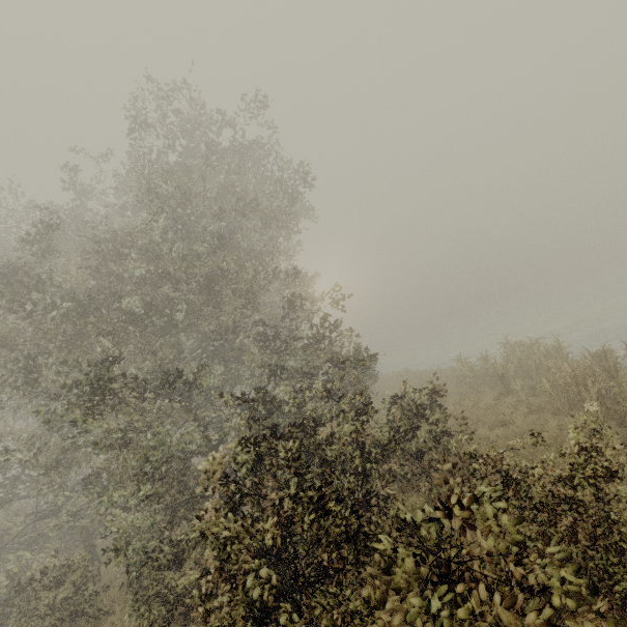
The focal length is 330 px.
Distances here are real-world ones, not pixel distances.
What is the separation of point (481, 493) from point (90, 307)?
9.79 meters

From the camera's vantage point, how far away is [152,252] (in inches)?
343

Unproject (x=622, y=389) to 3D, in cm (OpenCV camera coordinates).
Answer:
(930, 227, 990)

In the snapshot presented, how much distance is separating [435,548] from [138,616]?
8440 millimetres

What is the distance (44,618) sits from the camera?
9714mm

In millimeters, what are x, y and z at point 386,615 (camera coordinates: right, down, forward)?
(860, 3575, 3978)

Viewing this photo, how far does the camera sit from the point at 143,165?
10092 mm

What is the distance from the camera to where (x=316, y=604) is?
4.29 metres

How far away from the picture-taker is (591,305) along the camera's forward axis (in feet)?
94.5

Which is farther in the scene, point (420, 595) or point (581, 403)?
point (581, 403)

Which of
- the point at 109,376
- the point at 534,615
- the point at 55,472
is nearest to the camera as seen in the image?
the point at 534,615

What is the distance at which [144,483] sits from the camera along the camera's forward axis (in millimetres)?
7611

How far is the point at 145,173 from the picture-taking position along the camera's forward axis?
10.5 meters

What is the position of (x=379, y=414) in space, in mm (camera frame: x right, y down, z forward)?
(4194, 6347, 21041)

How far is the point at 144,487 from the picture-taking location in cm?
724

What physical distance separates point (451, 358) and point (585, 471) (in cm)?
2678

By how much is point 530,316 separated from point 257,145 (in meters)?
34.4

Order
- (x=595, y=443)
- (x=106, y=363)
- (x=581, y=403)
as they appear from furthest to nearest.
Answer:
(x=581, y=403), (x=106, y=363), (x=595, y=443)

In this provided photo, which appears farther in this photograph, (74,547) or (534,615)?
(74,547)

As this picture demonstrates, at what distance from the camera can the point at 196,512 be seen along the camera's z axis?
10718 millimetres

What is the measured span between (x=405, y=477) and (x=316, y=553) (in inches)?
207

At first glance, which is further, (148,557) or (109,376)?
(148,557)
